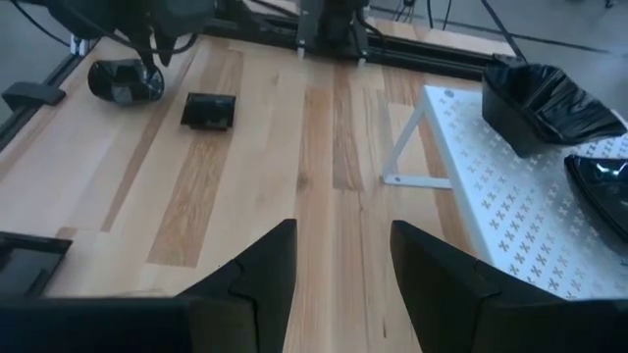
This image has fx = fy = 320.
Relative to the camera, is pixel column 111, row 36 nearer than pixel column 192, row 142?
yes

Can you tell how far pixel column 370, row 73 is from the camera in centimeters? No need to be exact. Write numbers in words.
fifty-five centimetres

When you look at this picture and think about how far things are from the camera, which would you say is nearer, pixel column 337, row 229 or pixel column 474, row 123?
pixel column 474, row 123

ok so pixel column 281, row 137 and pixel column 392, row 297, which one is further away from the camera in this shot
pixel column 281, row 137

Next, the distance between pixel column 111, row 36 and pixel column 392, row 297. (Unit: centimeters) No need to be exact. Write numbers in words.
thirty-nine centimetres

how far apart pixel column 370, row 73 and pixel column 474, row 123
(Unit: centimeters) No need to be exact. Write numbers in words.
thirty centimetres

